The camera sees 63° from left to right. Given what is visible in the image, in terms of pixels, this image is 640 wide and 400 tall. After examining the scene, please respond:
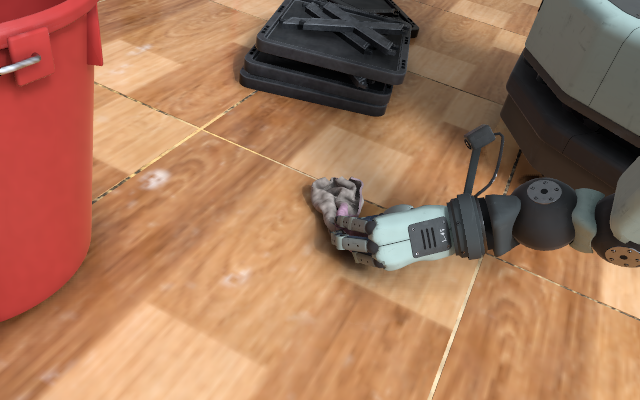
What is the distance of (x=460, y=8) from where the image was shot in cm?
130.4

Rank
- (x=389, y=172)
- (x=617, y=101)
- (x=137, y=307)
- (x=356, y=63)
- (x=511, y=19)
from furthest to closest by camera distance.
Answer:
(x=511, y=19), (x=356, y=63), (x=389, y=172), (x=617, y=101), (x=137, y=307)

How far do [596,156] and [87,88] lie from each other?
1.810ft

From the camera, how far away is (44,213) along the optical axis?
1.331 ft

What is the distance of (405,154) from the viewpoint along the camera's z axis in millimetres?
749

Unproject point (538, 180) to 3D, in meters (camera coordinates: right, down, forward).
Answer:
(0.207, -0.018, 0.498)

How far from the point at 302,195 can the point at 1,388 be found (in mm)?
358

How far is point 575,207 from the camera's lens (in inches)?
18.74

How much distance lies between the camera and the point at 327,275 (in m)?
0.546

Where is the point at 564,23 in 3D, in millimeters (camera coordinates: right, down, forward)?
(301, -218, 649)

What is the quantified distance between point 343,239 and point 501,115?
409mm

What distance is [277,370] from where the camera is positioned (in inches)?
17.80

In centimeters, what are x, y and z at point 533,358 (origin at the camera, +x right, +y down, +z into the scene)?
(20.5, 15.2, 50.6)

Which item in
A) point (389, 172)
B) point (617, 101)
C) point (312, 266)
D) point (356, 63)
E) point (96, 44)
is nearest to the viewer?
point (96, 44)

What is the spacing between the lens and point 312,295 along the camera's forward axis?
0.522 metres

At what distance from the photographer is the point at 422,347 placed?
1.624 feet

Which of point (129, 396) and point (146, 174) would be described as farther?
point (146, 174)

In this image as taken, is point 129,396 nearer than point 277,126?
Yes

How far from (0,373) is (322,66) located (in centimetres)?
57.8

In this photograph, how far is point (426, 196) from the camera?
2.229ft

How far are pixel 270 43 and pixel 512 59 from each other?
56.4 cm

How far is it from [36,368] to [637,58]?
0.647m

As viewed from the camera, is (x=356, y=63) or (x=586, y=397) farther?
(x=356, y=63)
